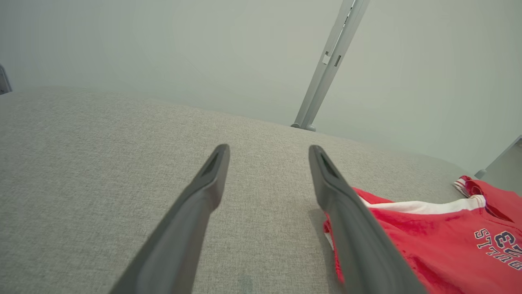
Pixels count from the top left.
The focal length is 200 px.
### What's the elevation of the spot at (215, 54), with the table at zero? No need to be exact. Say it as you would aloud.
Four centimetres

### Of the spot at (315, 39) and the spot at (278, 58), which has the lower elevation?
The spot at (278, 58)

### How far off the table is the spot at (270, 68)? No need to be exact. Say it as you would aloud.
Three centimetres

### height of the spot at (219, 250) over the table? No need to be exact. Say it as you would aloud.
Zero centimetres

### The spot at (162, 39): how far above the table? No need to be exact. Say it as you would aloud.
Four centimetres

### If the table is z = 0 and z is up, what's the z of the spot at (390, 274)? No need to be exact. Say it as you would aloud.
Thirteen centimetres

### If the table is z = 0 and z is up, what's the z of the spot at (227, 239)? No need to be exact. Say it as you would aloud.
Zero centimetres

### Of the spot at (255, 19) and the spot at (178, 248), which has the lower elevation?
The spot at (178, 248)

